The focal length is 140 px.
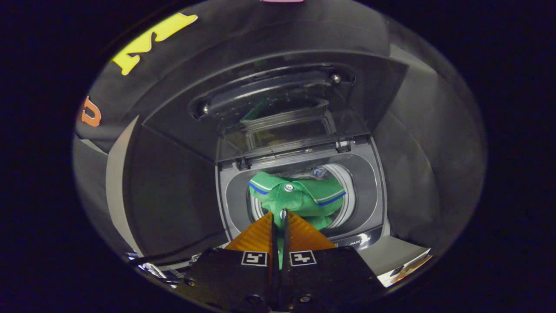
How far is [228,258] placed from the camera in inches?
2.11

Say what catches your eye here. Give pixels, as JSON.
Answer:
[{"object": "green polo shirt", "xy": [304, 196]}, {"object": "grey top-loading washing machine", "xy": [369, 191]}]

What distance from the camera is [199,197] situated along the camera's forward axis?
269mm

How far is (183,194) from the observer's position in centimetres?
22.9

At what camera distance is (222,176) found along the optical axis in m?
0.297

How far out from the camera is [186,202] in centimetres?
23.1
